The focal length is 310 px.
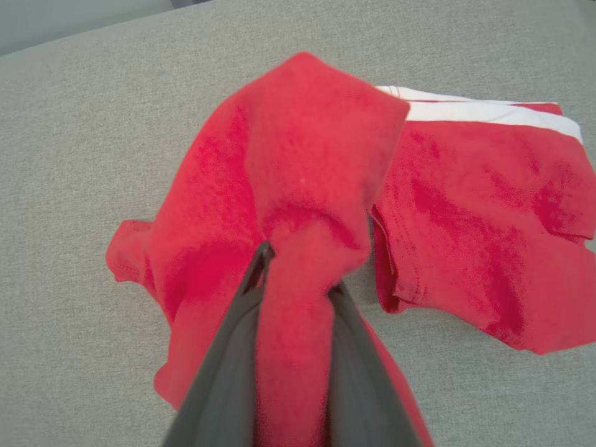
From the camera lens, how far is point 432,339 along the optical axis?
0.23m

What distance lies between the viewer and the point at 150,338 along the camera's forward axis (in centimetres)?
24.2

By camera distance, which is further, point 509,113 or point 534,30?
point 534,30

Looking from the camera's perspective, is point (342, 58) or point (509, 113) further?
point (342, 58)

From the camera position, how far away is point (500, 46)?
258 millimetres

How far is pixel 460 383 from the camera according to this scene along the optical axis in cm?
23.4

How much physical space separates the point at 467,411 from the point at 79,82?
0.44 meters

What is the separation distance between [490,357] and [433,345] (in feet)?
0.14

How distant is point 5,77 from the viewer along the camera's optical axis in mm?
293

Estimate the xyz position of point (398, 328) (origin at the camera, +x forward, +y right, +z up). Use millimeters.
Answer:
(235, 75, -79)

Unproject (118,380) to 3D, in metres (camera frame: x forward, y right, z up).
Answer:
(0.242, -0.150, -0.131)

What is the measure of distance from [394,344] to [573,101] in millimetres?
238

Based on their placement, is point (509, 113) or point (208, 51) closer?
point (509, 113)

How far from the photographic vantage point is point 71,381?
0.24m

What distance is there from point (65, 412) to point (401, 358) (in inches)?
11.25

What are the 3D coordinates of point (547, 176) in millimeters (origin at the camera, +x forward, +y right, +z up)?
(201, 159, 30)

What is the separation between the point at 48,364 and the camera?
0.809 ft

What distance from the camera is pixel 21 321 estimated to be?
250 mm

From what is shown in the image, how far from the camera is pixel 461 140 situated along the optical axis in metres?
0.20

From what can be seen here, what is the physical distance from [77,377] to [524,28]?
483 millimetres

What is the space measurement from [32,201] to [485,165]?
14.49 inches
